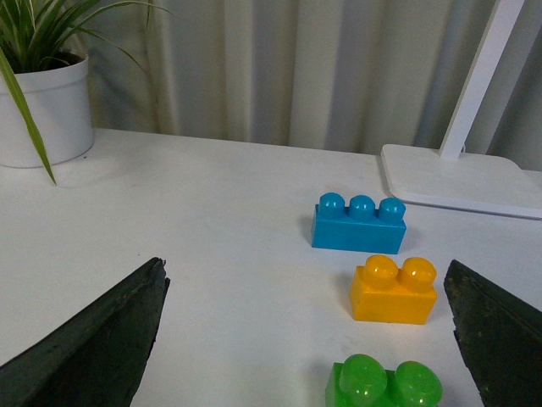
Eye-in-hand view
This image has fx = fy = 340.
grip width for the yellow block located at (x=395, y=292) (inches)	2.8
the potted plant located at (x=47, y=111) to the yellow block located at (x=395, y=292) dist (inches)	19.3
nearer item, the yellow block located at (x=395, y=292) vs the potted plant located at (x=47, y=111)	yellow block
